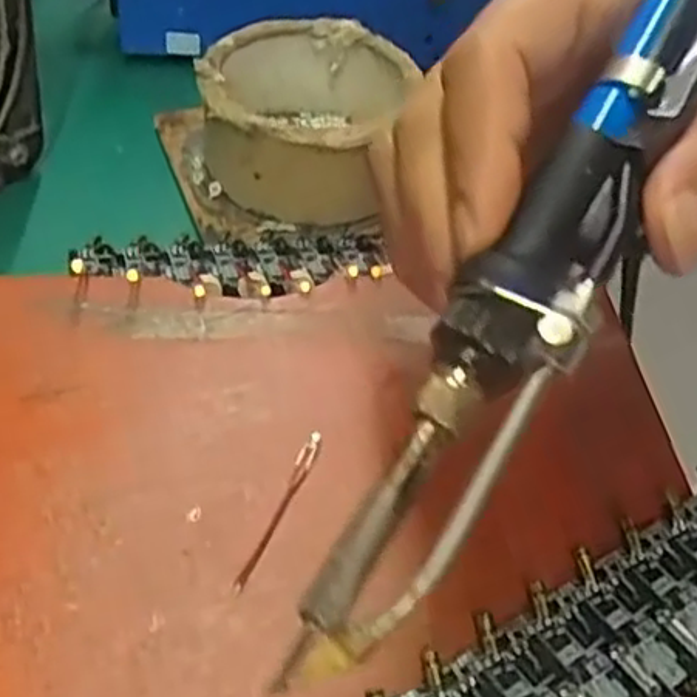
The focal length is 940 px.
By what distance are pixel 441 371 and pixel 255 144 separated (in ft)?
0.60

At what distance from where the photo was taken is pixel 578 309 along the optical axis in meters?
0.17

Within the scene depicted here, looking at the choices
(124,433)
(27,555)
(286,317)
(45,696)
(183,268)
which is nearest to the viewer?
(45,696)

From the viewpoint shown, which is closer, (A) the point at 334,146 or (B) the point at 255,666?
(B) the point at 255,666

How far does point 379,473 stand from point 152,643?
0.229 ft

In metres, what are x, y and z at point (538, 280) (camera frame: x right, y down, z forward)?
(0.037, -0.013, 0.183)

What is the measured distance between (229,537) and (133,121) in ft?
0.78

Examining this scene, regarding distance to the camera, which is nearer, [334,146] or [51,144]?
[334,146]

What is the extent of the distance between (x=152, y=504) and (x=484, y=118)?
12.4 centimetres

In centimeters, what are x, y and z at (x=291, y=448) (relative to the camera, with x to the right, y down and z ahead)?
(-1.5, 2.6, 25.0)

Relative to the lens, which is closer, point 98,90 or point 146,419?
point 146,419

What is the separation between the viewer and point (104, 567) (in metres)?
0.22

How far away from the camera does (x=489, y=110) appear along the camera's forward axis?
19.3 centimetres

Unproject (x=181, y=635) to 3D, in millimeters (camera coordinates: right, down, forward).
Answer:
(-38, 64, 214)

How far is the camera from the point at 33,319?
10.56 inches

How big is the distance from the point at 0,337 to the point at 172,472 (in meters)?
0.07

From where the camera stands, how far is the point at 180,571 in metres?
0.23

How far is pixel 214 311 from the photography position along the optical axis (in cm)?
28.0

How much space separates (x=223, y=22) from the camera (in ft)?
1.38

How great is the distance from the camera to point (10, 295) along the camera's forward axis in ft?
0.90

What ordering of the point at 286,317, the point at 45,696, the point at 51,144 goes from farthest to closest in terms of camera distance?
the point at 51,144 → the point at 286,317 → the point at 45,696

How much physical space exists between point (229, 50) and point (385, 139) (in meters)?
0.17

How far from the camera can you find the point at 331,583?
170 millimetres
